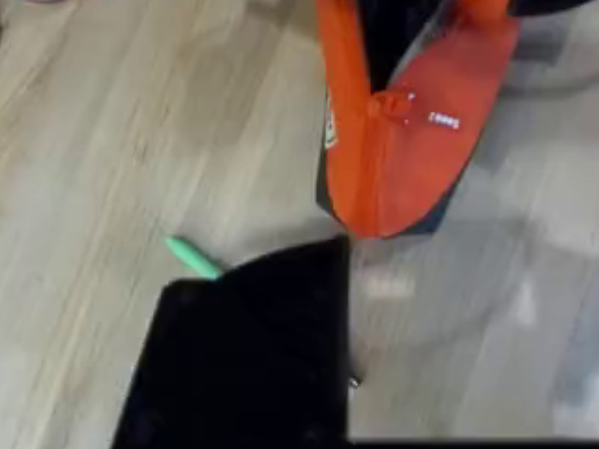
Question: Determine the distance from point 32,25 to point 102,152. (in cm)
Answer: I get 10.0cm.

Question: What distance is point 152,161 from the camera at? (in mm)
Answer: The depth is 438mm.

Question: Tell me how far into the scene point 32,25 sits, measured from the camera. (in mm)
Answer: The camera is 458mm from point 32,25.

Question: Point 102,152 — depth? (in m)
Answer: Somewhere near 0.443m.

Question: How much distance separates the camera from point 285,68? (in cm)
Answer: Its depth is about 43.1cm.

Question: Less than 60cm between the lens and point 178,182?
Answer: yes

